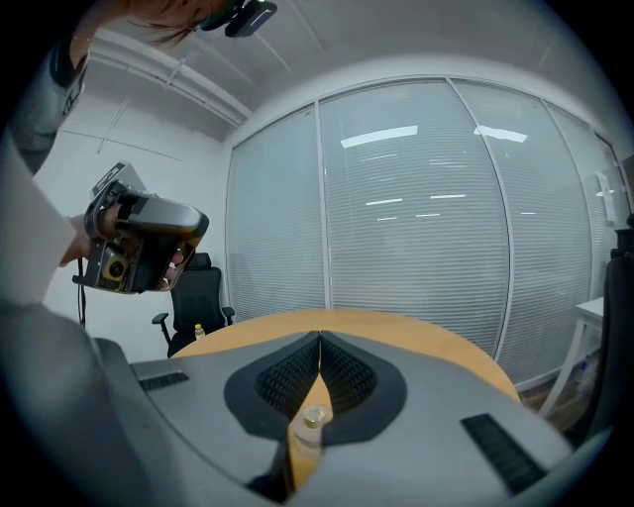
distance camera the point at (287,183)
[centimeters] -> 103.8 centimeters from the camera.
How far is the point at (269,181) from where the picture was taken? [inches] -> Maybe 43.8 inches.
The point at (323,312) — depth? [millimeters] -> Maybe 803 millimeters.
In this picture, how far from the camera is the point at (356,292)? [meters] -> Around 0.845 meters.
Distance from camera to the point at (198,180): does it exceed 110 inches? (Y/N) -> N.
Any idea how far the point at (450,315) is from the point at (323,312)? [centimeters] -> Just about 70.6 centimeters.
